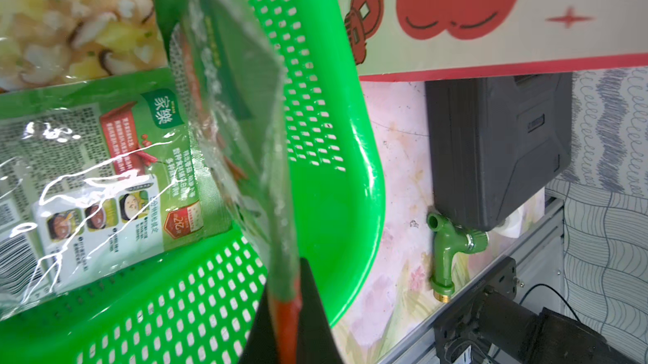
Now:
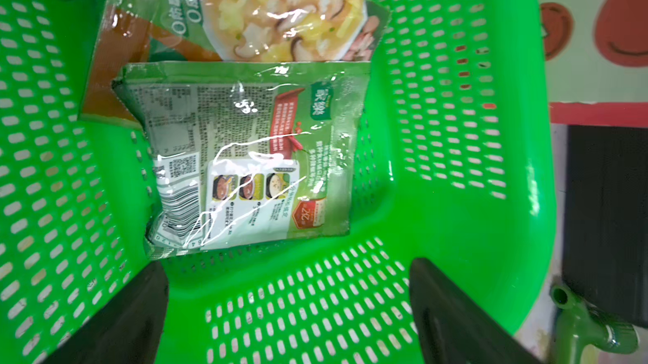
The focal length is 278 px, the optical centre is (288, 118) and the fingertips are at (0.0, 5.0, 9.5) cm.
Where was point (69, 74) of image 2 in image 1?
out of view
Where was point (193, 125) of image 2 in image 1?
out of view
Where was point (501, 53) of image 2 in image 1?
[314, 40]
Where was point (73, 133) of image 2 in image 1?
out of view
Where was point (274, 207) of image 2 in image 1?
[136, 228]
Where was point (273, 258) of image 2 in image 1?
[153, 275]
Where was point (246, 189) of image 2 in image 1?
[96, 218]
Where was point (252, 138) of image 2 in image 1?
[87, 164]
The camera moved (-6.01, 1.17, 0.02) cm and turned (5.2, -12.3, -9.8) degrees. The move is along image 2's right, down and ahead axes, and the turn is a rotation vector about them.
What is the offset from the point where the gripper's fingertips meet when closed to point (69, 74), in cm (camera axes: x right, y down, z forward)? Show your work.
Match in image 1: out of view, so can't triangulate
Depth ≈ 15.2 cm
Right of the camera ≈ -12.0 cm
Down from the camera ≈ -2.2 cm
Offset = (right, down, depth) − fingertips = (-12.0, -2.2, 15.2) − (0.0, 5.0, 9.5) = (-12.0, -7.2, 5.7) cm
Between the fingers? no
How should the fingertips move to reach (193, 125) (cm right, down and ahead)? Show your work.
Match in image 1: out of view, so can't triangulate
Depth ≈ 15.9 cm
Right of the camera = (x − centre x) × depth / focal length = (193 − 288) × 15.9 / 278 = -5.4 cm
Down from the camera = (y − centre y) × depth / focal length = (125 − 118) × 15.9 / 278 = 0.4 cm
Offset = (right, down, depth) − fingertips = (-5.4, 0.4, 15.9) − (0.0, 5.0, 9.5) = (-5.4, -4.6, 6.4) cm
Between the fingers? no
